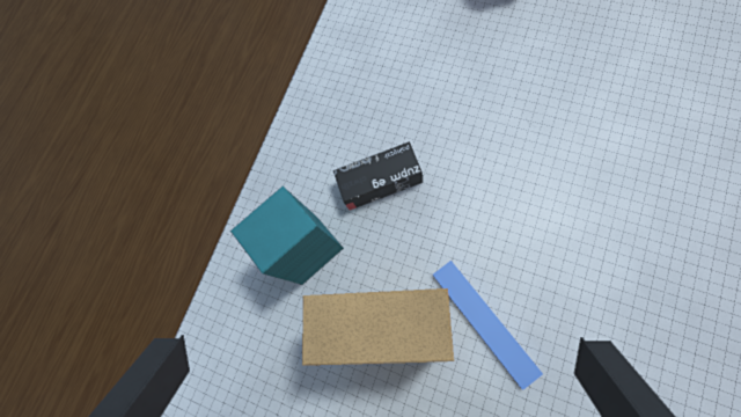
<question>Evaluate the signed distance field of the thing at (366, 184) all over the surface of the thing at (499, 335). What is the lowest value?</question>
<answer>6.6 cm</answer>
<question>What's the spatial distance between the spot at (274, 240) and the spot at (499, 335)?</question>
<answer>17.0 cm</answer>
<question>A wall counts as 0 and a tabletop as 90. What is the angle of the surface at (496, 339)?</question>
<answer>90 degrees</answer>
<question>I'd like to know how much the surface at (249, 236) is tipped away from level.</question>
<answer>0 degrees</answer>
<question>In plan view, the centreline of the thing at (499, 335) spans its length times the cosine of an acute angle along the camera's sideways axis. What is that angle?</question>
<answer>54 degrees</answer>
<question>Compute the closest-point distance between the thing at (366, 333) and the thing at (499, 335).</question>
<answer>0.5 cm</answer>
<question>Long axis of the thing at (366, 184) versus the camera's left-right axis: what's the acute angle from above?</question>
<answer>19 degrees</answer>
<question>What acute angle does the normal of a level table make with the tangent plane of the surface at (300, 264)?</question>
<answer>0 degrees</answer>
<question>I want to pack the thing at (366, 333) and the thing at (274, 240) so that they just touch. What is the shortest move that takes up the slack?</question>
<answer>3.2 cm</answer>
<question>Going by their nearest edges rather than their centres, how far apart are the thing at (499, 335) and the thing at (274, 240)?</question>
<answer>7.2 cm</answer>
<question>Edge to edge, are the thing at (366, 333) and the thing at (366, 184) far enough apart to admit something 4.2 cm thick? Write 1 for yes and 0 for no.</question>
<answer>1</answer>
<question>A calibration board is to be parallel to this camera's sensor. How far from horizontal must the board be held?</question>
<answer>17 degrees</answer>
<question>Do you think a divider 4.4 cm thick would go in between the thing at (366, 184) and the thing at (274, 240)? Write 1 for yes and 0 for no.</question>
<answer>0</answer>
